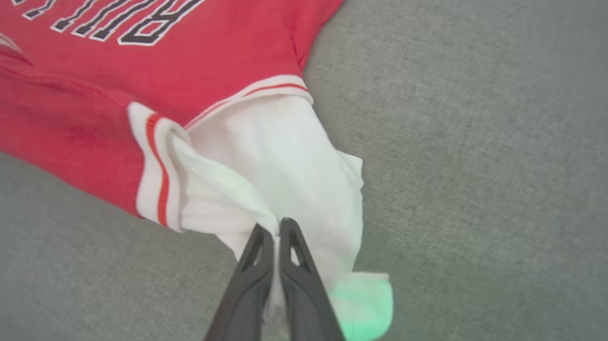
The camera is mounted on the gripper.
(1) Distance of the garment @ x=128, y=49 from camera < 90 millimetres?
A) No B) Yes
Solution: A)
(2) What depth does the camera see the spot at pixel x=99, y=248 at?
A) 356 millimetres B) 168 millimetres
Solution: B)
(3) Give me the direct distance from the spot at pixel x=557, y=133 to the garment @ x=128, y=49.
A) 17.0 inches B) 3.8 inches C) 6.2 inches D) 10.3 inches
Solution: D)
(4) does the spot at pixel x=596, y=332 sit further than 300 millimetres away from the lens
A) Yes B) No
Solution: B)
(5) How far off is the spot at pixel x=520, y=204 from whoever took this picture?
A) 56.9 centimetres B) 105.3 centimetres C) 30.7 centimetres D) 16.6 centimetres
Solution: D)
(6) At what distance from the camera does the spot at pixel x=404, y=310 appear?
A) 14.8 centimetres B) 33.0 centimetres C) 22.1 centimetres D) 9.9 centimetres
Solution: A)
